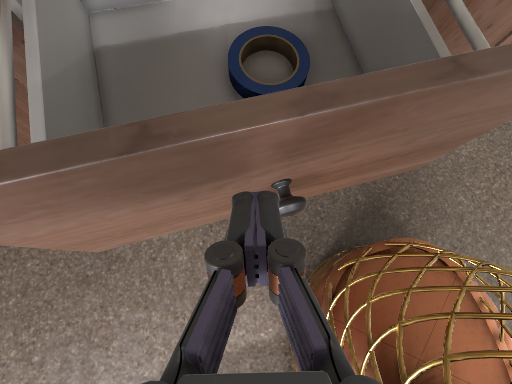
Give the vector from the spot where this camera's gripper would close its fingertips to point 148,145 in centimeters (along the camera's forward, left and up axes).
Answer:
(-1.1, 5.1, 3.9)

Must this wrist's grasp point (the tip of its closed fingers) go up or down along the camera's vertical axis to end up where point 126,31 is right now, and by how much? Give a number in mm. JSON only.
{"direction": "up", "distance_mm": 253}

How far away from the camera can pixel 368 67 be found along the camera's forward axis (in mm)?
370

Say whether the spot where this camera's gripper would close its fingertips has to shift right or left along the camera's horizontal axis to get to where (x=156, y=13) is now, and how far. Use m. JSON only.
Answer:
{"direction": "left", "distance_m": 0.151}

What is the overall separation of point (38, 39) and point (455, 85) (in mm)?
338

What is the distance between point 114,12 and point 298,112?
16.46 inches

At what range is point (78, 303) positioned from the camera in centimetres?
80.6

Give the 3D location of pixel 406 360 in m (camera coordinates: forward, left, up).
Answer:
(0.626, -0.361, -0.404)

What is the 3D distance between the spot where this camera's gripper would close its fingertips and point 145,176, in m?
0.070

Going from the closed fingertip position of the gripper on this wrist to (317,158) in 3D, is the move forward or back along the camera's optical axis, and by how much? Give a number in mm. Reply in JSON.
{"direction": "forward", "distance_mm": 69}

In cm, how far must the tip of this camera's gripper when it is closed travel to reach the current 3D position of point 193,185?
7.1

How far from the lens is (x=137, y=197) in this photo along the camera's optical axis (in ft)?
0.587

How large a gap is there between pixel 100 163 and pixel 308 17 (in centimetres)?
41.5

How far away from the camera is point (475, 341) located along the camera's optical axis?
0.645 meters

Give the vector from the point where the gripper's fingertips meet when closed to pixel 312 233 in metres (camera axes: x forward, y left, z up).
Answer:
(0.762, -0.194, -0.126)

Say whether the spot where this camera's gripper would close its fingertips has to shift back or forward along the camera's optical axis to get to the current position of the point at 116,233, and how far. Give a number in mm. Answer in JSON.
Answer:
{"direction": "forward", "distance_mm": 126}

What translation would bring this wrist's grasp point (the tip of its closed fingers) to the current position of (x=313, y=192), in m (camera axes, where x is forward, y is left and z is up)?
(0.201, -0.074, 0.016)

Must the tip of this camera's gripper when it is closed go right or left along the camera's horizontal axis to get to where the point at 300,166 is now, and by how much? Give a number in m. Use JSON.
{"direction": "right", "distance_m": 0.036}

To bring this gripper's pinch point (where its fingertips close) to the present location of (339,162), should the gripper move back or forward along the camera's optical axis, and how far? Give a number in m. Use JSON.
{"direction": "forward", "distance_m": 0.097}

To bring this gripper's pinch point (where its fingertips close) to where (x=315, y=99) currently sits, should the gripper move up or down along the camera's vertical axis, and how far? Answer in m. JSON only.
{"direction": "up", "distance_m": 0.065}
